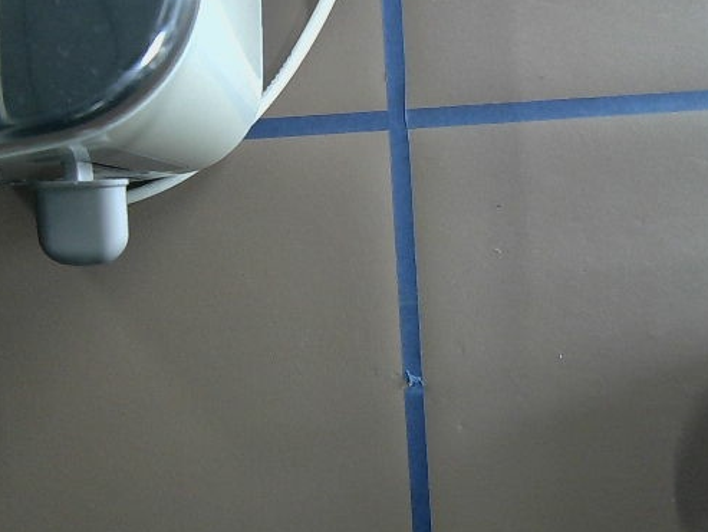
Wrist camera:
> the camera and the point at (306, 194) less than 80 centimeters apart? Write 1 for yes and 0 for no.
1
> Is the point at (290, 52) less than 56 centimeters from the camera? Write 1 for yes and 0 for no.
1
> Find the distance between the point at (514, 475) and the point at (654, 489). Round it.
About 7 centimeters, straight-line.
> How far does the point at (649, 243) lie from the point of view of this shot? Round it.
Approximately 35 centimeters.
